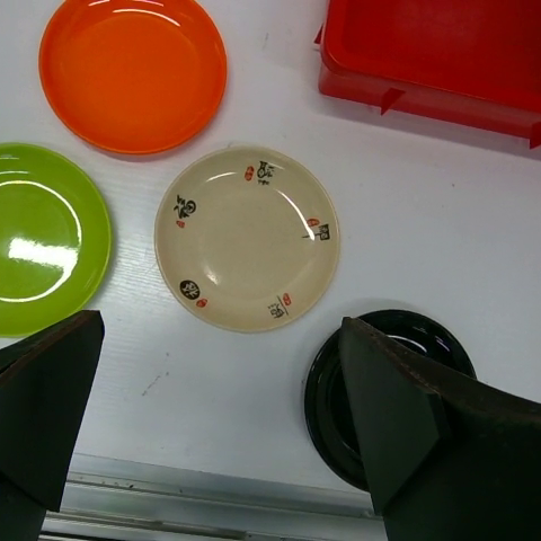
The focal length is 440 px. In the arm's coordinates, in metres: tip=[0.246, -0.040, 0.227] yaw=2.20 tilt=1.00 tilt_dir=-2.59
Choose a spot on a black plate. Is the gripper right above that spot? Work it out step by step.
Black plate: pixel (329, 419)
Where the gripper would land: (195, 323)
Offset right in the picture ≈ 0.109 m
Offset up in the picture ≈ -0.077 m
Picture right, in the arm's axes = (cos(yaw), sin(yaw)) = (cos(2.20), sin(2.20)) = (-0.589, 0.808)
Picture up, in the arm's axes = (-sin(yaw), cos(yaw)) = (-0.808, -0.589)
Move = offset right × picture right + offset up × picture up = 0.109 × (-0.589, 0.808) + (-0.077) × (-0.808, -0.589) = (-0.002, 0.133) m
Goal = tip + move = (0.246, -0.040) + (-0.002, 0.133) = (0.244, 0.093) m
Distance to move = √((-0.002)² + 0.133²) = 0.133 m
Lined up (within 0.02 m)? 0.133 ≥ 0.02, so no
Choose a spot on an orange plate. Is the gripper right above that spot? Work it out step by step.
Orange plate: pixel (134, 70)
Where the gripper would land: (195, 323)
Offset right in the picture ≈ -0.056 m
Offset up in the picture ≈ 0.207 m
Picture right, in the arm's axes = (cos(yaw), sin(yaw)) = (cos(2.20), sin(2.20)) = (-0.589, 0.808)
Picture up, in the arm's axes = (-sin(yaw), cos(yaw)) = (-0.808, -0.589)
Move = offset right × picture right + offset up × picture up = -0.056 × (-0.589, 0.808) + 0.207 × (-0.808, -0.589) = (-0.134, -0.167) m
Goal = tip + move = (0.246, -0.040) + (-0.134, -0.167) = (0.112, -0.207) m
Distance to move = √((-0.134)² + (-0.167)²) = 0.214 m
Lined up (within 0.02 m)? 0.214 ≥ 0.02, so no
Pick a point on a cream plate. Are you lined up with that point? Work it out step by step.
Cream plate: pixel (247, 224)
Where the gripper would land: (195, 323)
Offset right in the picture ≈ 0.041 m
Offset up in the picture ≈ 0.082 m
Picture right, in the arm's axes = (cos(yaw), sin(yaw)) = (cos(2.20), sin(2.20)) = (-0.589, 0.808)
Picture up, in the arm's axes = (-sin(yaw), cos(yaw)) = (-0.808, -0.589)
Move = offset right × picture right + offset up × picture up = 0.041 × (-0.589, 0.808) + 0.082 × (-0.808, -0.589) = (-0.090, -0.015) m
Goal = tip + move = (0.246, -0.040) + (-0.090, -0.015) = (0.156, -0.055) m
Distance to move = √((-0.090)² + (-0.015)²) = 0.091 m
Lined up (within 0.02 m)? 0.091 ≥ 0.02, so no
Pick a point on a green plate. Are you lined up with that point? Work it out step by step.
Green plate: pixel (8, 242)
Where the gripper would land: (195, 323)
Offset right in the picture ≈ -0.148 m
Offset up in the picture ≈ 0.060 m
Picture right, in the arm's axes = (cos(yaw), sin(yaw)) = (cos(2.20), sin(2.20)) = (-0.589, 0.808)
Picture up, in the arm's axes = (-sin(yaw), cos(yaw)) = (-0.808, -0.589)
Move = offset right × picture right + offset up × picture up = -0.148 × (-0.589, 0.808) + 0.060 × (-0.808, -0.589) = (0.039, -0.155) m
Goal = tip + move = (0.246, -0.040) + (0.039, -0.155) = (0.285, -0.195) m
Distance to move = √(0.039² + (-0.155)²) = 0.160 m
Lined up (within 0.02 m)? 0.160 ≥ 0.02, so no
